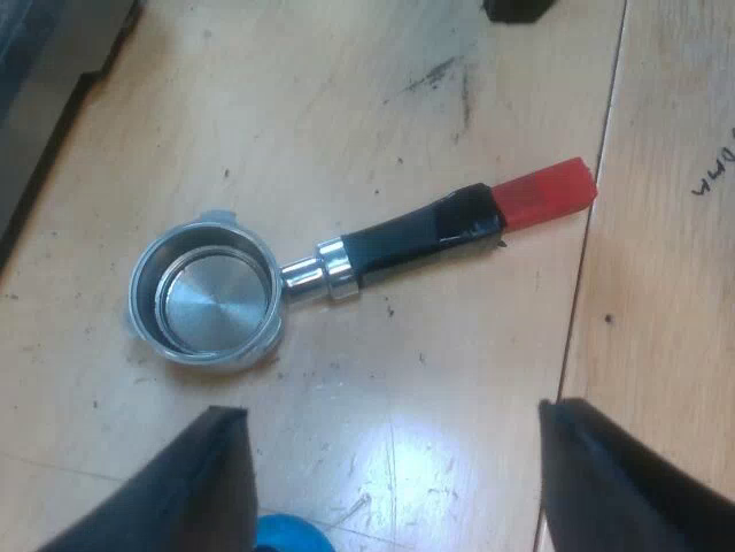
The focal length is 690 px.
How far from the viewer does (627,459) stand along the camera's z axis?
92 mm

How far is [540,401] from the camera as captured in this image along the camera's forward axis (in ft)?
1.00

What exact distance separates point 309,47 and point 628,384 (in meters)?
0.23

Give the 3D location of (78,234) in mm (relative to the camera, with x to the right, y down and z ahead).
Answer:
(-136, -27, 321)

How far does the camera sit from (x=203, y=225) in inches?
11.02

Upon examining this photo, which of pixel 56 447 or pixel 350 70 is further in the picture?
pixel 350 70

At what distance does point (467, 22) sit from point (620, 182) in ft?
0.40

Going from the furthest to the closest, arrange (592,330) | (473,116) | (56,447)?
1. (473,116)
2. (592,330)
3. (56,447)

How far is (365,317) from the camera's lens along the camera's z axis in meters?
0.32

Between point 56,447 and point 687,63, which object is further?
point 687,63

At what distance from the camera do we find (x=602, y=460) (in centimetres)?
9.5

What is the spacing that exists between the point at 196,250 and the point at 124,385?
67 millimetres

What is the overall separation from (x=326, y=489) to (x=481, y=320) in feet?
0.33

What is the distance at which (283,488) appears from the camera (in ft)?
0.94

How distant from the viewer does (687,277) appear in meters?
0.33

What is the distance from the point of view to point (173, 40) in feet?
1.19

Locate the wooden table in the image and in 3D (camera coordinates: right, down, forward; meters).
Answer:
(666, 334), at (0.132, 0.018, 0.320)

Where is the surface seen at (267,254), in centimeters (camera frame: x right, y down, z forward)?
(-4.4, -1.5, 27.8)
